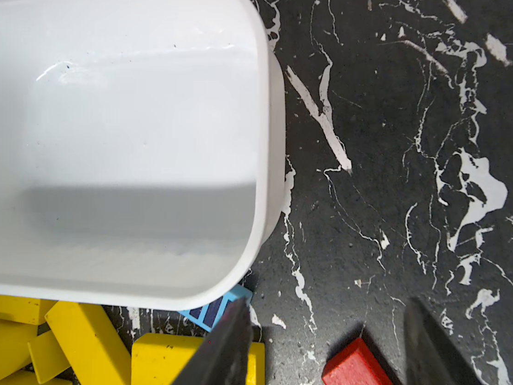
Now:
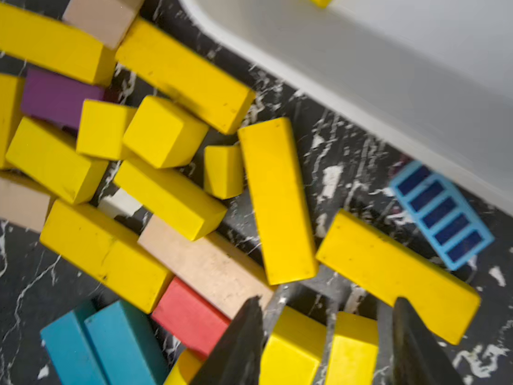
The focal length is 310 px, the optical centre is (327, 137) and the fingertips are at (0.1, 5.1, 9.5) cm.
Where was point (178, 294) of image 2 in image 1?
out of view
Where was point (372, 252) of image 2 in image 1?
[167, 362]
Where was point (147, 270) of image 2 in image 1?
out of view
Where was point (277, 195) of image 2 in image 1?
[86, 354]
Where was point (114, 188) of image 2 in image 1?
out of view
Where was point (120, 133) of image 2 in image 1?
out of view
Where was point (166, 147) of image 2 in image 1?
out of view
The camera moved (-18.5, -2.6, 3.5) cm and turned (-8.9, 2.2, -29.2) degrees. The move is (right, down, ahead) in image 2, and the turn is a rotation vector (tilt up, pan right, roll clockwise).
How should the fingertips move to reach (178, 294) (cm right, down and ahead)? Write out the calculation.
Match in image 1: out of view, so can't triangulate
Depth ~ 19.3 cm
Right of the camera ~ -9.3 cm
Down from the camera ~ 9.1 cm
Offset = (right, down, depth) - fingertips = (-9.3, 9.1, 19.3) - (0.1, 5.1, 9.5) = (-9.4, 4.0, 9.8) cm
Would closing now pinch that exact spot? no
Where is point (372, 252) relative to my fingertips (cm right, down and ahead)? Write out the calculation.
Match in image 1: (167, 362)
Lens distortion: small
With the camera's turn undone = (167, 362) rotated by (8.9, -2.2, 29.2) degrees = (90, 202)
Shift in x = 90 - 372 = -282 px
Pixels from centre = 90 - 327 = -237 px
Depth = (focal length * move right - pixels from centre * move ahead) / shift = (310 * (-18.5) - (-237) * 3.5) / (-282) = (-5735 - (-829.5)) / (-282) = -4905.5 / (-282) = 17.4 cm
Right of the camera ~ 2.5 cm
Down from the camera ~ 6.0 cm
Offset = (right, down, depth) - fingertips = (2.5, 6.0, 17.4) - (0.1, 5.1, 9.5) = (2.4, 0.9, 7.9) cm
Would closing now pinch that exact spot? no
